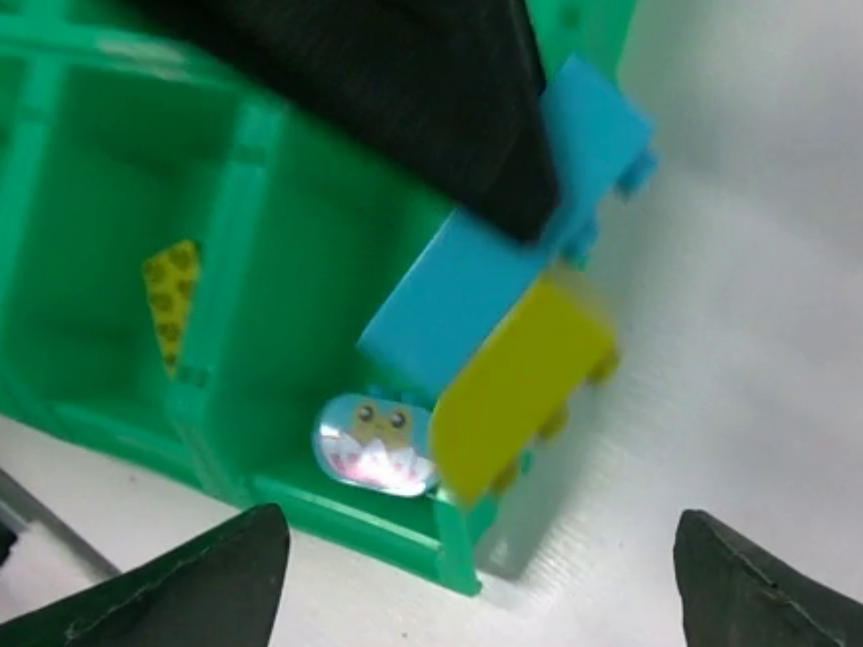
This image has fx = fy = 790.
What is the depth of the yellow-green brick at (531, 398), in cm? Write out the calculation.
Actual span ≈ 2.3 cm
Edges: (478, 349), (562, 427)
Apparent span = √((562 − 478)² + (427 − 349)²) = 115 px
Distance from the camera = focal length × actual span / apparent span = 790 × 2.3 / 115 = 15.8 cm
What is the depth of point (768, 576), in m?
0.106
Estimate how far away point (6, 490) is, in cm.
44.5
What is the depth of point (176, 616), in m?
0.102
